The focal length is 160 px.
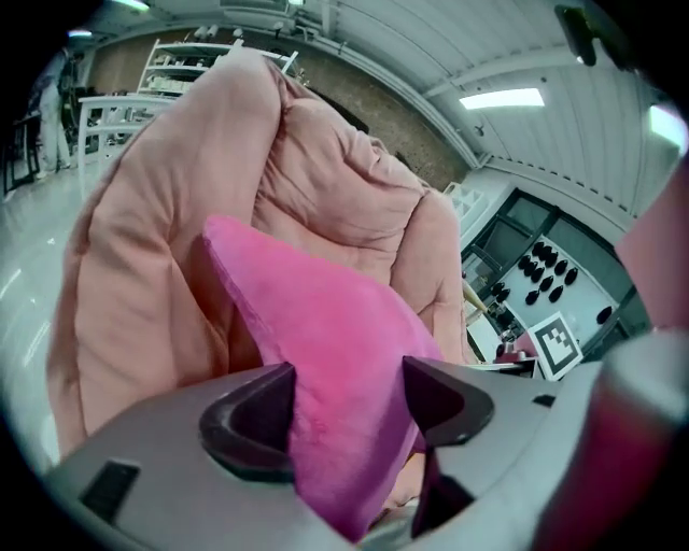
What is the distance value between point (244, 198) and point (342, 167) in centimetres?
16.7

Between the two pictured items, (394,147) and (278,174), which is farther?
(394,147)

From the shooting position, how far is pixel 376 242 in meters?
0.367

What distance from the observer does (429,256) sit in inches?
14.85

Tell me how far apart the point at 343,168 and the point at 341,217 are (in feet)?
0.289

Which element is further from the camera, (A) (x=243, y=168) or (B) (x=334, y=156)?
(B) (x=334, y=156)

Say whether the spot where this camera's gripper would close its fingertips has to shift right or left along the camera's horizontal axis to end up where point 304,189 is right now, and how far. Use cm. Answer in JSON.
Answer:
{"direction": "left", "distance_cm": 7.7}

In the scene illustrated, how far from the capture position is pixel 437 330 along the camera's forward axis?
13.30 inches

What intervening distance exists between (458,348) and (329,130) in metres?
0.510

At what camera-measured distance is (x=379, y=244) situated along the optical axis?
1.214 ft

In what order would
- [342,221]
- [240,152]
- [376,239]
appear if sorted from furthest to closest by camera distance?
[376,239] → [342,221] → [240,152]

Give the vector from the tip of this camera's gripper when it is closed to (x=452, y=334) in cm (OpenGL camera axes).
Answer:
(24.3, -7.9, -22.7)

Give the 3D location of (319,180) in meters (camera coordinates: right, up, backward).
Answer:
(-0.046, 0.160, -0.238)

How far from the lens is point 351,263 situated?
36.1cm

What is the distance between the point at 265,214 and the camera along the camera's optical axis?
225 millimetres

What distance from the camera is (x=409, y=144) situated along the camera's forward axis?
93.83 inches

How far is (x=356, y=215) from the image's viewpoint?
301mm

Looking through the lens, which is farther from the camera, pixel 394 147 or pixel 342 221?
pixel 394 147

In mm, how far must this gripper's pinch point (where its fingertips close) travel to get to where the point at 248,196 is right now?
219

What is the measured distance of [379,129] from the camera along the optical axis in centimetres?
221.5

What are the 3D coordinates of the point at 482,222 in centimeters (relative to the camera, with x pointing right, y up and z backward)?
(234.4, 98.0, -224.9)

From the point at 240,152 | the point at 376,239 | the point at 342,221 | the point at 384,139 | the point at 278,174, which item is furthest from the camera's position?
the point at 384,139

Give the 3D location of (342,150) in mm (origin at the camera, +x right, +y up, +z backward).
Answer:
(-7, 216, -231)

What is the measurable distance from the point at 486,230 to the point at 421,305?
307.7 centimetres

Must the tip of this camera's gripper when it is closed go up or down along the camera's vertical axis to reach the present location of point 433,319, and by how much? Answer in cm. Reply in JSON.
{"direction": "down", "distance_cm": 4.2}

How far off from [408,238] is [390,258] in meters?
0.075

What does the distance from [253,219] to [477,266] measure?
3.323 metres
